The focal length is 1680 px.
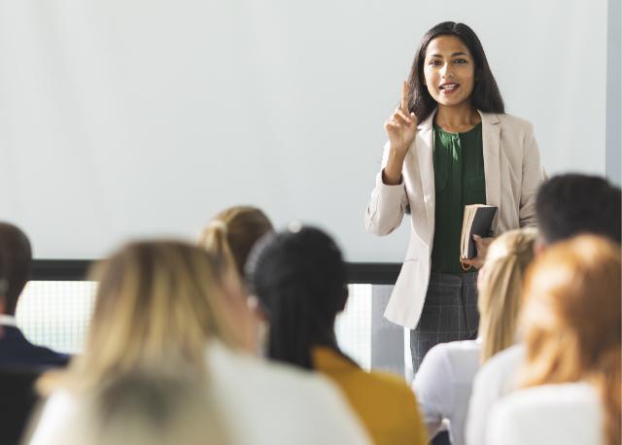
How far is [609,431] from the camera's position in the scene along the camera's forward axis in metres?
2.44

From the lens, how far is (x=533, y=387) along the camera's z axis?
2.51 m

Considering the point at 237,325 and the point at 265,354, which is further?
the point at 265,354

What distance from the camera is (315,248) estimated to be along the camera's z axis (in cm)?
299

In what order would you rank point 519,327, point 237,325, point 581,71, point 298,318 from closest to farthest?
point 237,325
point 298,318
point 519,327
point 581,71

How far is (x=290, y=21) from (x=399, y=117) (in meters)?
1.95

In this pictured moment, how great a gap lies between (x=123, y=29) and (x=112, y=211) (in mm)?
792

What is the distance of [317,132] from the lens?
7.28 metres

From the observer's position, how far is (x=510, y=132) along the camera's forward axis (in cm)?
551

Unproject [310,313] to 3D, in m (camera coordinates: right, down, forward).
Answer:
(0.00, 0.16, 2.92)

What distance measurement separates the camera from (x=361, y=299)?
7.59 meters

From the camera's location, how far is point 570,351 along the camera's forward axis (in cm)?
246

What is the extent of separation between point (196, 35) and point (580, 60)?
1.66 meters

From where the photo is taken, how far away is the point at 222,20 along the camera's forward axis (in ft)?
23.8

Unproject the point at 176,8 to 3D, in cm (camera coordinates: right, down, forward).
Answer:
(-58, -93, 728)

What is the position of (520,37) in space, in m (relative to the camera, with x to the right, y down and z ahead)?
(0.89, -0.79, 7.16)

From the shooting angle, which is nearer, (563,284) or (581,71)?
(563,284)

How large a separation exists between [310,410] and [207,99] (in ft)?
17.0

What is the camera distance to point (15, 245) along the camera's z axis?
3.82m

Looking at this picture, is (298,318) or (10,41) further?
(10,41)

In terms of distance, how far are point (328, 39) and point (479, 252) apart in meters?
2.29

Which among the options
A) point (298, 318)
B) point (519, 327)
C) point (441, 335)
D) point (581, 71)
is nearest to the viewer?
point (298, 318)

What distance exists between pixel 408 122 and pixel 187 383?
3.42 m
